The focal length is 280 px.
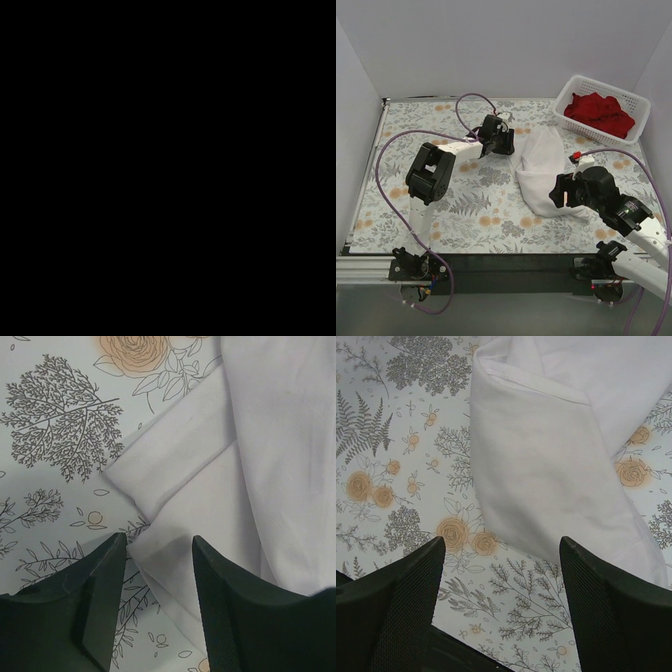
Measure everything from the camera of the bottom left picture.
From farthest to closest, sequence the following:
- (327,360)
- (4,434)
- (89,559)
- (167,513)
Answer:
1. (327,360)
2. (167,513)
3. (4,434)
4. (89,559)

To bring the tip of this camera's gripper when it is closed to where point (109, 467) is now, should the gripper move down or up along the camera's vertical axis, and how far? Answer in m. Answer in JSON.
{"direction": "up", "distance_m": 0.039}

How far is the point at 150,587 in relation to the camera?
0.158 m

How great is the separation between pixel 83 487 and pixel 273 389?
5.20 inches

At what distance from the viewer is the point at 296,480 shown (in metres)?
0.177

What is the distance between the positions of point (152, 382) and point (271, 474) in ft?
0.293

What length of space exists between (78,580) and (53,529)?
6.8 centimetres

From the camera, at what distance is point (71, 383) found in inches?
5.47

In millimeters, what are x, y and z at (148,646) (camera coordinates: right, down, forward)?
(-11, 84, 160)

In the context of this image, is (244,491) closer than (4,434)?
No

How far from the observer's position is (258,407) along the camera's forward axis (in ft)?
0.562

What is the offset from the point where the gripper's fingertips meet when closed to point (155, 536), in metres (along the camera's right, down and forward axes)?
(-0.002, -0.001, 0.008)

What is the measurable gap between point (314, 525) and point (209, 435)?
0.304ft

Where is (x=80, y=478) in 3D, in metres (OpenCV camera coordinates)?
(-0.046, -0.013, 0.143)

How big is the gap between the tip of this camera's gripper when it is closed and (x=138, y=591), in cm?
3.3

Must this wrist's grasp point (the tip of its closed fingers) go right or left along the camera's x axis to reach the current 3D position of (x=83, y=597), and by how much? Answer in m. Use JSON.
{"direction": "left", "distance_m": 0.017}

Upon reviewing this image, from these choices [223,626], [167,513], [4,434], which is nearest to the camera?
[223,626]

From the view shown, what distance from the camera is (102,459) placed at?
0.146 m

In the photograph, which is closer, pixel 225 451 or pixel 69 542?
pixel 69 542

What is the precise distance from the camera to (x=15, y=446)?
0.132 metres

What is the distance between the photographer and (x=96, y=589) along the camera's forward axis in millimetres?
81

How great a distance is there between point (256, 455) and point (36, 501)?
12.9 centimetres

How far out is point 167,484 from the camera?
0.158 m

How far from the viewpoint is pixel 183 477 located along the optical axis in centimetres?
16.1

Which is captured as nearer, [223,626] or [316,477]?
[223,626]

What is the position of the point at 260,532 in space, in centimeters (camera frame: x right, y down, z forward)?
(5.8, 1.8, 17.3)

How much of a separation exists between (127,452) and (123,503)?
0.028 meters
